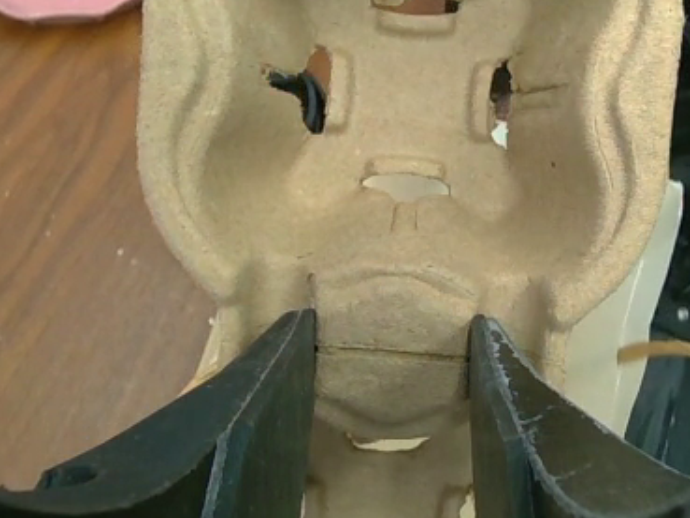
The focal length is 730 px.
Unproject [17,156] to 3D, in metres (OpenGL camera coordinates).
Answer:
(-0.211, 0.068, -0.494)

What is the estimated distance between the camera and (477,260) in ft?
0.494

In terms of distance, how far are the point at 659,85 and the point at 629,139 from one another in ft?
0.038

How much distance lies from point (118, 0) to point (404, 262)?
0.452 metres

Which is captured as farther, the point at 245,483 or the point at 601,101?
the point at 601,101

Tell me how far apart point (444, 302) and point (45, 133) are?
1.409 feet

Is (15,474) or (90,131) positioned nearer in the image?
(15,474)

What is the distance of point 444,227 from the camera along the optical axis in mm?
160

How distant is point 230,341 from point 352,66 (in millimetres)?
72

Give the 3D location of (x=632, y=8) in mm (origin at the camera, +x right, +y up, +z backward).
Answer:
(55, 48, -131)

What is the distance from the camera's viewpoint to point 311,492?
180 millimetres

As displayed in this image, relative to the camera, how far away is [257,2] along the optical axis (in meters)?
0.153

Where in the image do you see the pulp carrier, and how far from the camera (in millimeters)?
[401, 32], 171 millimeters

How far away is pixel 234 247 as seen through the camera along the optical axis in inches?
5.86

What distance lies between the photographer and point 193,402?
3.93 inches

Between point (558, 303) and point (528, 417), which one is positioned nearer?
point (528, 417)

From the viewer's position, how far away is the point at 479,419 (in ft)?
0.365

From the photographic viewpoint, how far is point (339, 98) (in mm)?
175
